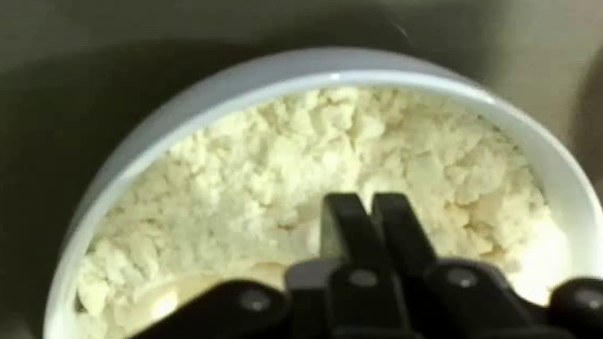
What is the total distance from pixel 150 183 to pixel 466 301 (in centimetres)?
10.4

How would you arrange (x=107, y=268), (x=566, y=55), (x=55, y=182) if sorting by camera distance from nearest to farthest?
(x=107, y=268) < (x=55, y=182) < (x=566, y=55)

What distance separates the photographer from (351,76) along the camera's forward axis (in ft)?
0.63

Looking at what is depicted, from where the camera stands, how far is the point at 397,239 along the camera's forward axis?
14.8cm

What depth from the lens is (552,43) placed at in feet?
0.91

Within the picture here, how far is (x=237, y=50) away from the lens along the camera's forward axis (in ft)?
0.83

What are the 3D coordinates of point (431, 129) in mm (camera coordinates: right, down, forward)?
(34, -11, 212)

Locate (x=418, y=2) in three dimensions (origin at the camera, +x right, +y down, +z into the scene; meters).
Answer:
(0.037, -0.054, 0.259)

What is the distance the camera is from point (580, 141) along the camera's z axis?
296 mm

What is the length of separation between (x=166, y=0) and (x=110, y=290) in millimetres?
91

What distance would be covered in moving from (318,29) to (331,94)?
0.168ft

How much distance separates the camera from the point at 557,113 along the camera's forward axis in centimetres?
28.9

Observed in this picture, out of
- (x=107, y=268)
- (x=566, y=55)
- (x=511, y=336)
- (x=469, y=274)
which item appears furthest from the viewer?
(x=566, y=55)

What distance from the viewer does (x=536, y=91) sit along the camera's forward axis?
283 mm

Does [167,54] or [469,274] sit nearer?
[469,274]

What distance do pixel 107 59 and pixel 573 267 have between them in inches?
6.03

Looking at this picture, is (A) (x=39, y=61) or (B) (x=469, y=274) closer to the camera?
(B) (x=469, y=274)

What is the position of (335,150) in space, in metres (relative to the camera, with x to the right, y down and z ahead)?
(0.009, -0.005, 0.212)

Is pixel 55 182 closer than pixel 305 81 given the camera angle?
No

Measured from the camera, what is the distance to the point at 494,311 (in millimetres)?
121

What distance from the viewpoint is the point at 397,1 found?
10.12 inches

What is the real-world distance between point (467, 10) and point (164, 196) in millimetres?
123

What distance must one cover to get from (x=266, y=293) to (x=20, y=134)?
15.4 cm
